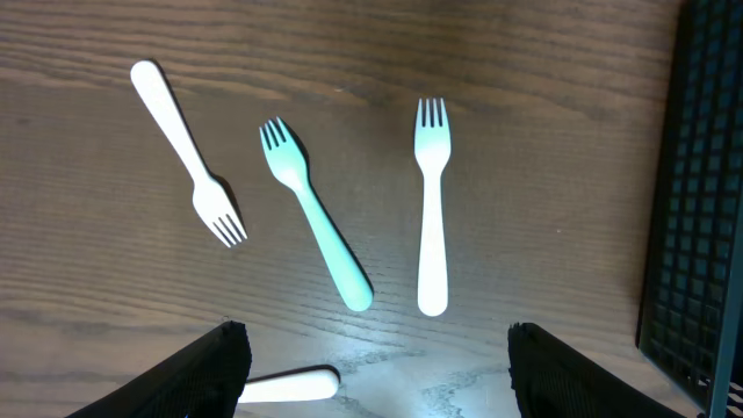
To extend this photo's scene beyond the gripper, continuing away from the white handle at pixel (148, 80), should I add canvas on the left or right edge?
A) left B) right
B
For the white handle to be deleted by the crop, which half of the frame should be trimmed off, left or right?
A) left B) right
A
